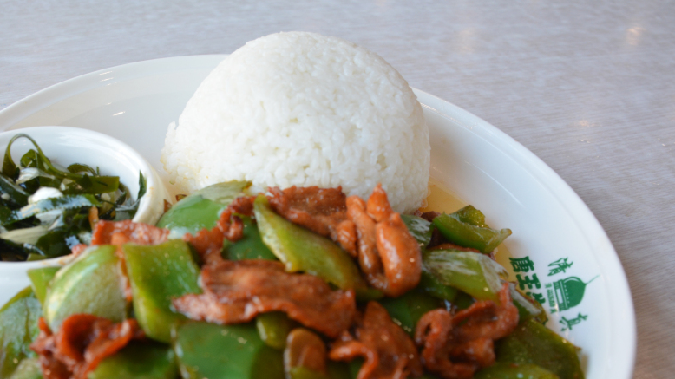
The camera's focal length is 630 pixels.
Judging by eye, the sliced meat at (x=266, y=297) is 19.1 centimetres from the camera.
From the viewpoint of this photo, pixel (x=632, y=256) is 29.7 centimetres away.
Of the stir-fried dish at (x=279, y=369) and the white rice ball at (x=302, y=122), the more remote from the camera is the white rice ball.
Between the white rice ball at (x=302, y=122) and pixel (x=158, y=317), the distance is 13.5 centimetres.
Along the optical axis, pixel (x=36, y=169) is offset behind pixel (x=158, y=317) by 9.2 centimetres.
Pixel (x=468, y=345) is at a depth of 21.1 centimetres.
